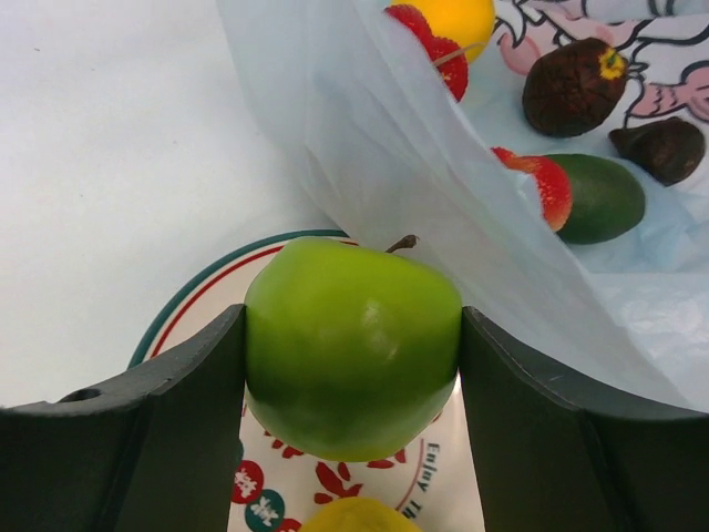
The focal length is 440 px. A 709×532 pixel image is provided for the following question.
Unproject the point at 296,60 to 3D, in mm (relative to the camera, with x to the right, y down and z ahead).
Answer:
(-44, -139, 312)

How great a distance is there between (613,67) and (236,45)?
255 mm

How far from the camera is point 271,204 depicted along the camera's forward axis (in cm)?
26.2

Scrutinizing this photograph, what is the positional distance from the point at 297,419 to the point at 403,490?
11.3cm

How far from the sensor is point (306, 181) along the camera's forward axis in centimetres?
27.4

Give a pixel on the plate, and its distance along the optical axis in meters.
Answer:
[183, 311], 0.212 meters

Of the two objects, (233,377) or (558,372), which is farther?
(233,377)

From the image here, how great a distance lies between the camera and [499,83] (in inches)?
14.25

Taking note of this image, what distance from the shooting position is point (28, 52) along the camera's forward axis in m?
0.261

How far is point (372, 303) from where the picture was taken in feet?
0.413

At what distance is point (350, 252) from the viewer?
5.49 inches

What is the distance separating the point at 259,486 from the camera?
202mm

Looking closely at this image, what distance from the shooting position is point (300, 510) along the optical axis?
203 mm

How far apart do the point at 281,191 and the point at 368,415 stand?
171mm

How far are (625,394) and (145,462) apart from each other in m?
0.085

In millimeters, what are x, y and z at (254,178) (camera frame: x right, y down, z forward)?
(-62, -48, 266)

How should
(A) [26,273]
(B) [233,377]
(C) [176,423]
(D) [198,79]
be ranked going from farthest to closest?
(D) [198,79] > (A) [26,273] > (B) [233,377] > (C) [176,423]

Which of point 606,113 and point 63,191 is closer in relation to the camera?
point 63,191
